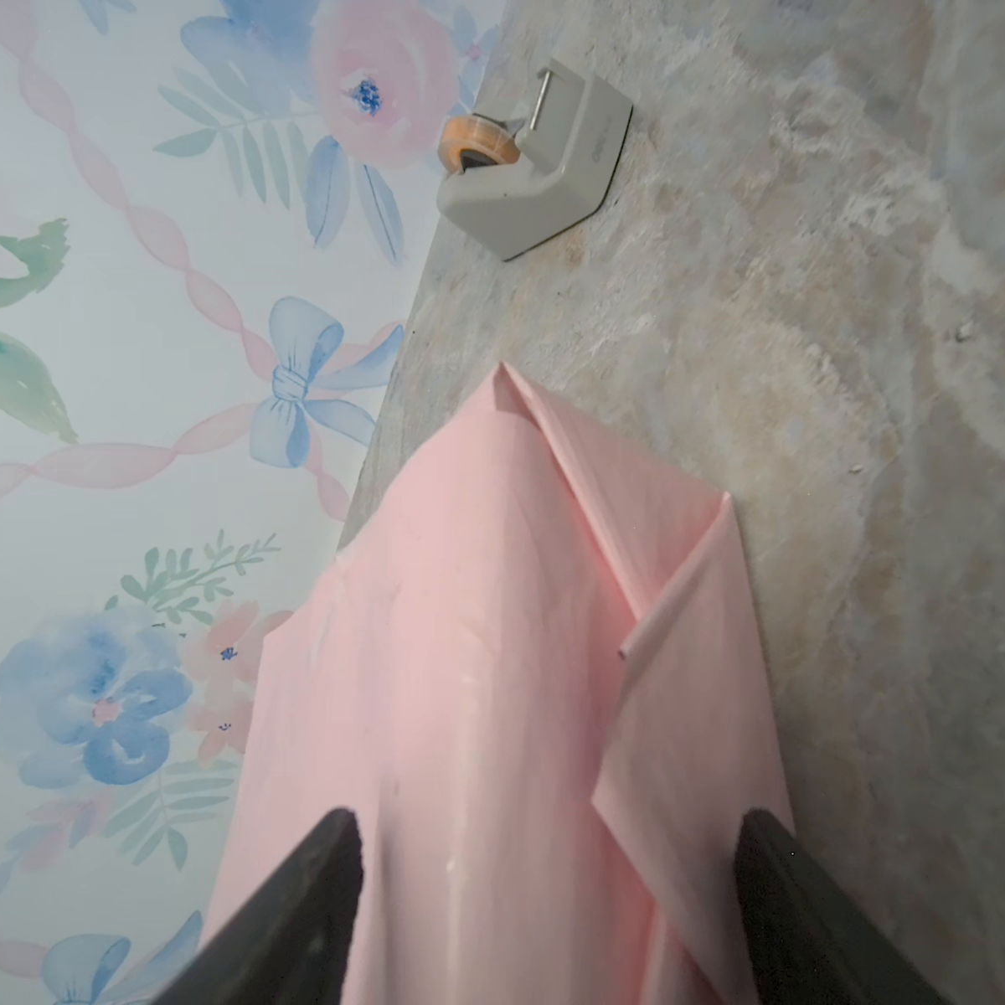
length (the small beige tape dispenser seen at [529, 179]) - 0.118 m
